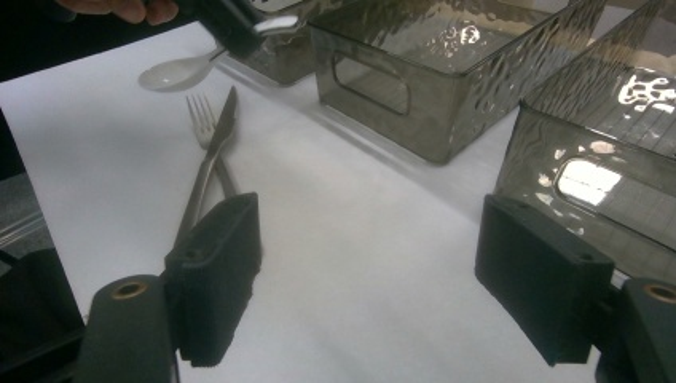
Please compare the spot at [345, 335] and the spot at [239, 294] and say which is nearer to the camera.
spot at [239, 294]
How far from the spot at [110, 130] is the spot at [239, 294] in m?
0.336
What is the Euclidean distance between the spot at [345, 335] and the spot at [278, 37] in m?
0.279
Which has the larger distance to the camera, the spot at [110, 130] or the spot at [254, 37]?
spot at [110, 130]
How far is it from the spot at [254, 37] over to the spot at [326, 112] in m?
0.117
